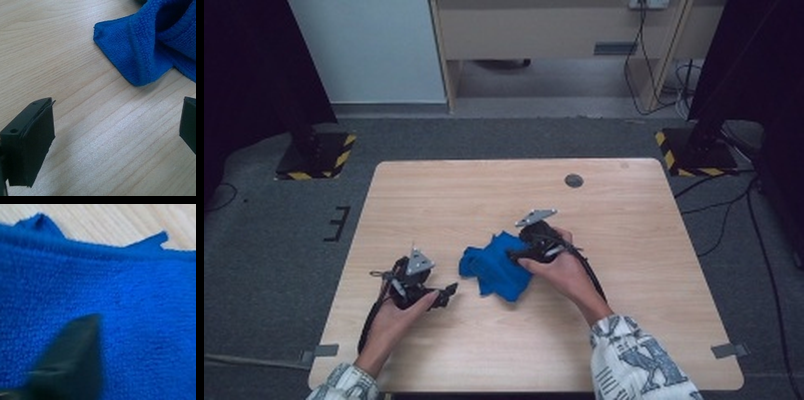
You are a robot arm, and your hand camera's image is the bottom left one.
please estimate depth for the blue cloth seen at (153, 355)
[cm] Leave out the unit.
12.9
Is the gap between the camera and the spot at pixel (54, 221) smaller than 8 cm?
no
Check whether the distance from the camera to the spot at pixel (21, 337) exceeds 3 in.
yes
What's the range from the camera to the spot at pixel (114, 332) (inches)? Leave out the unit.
5.2
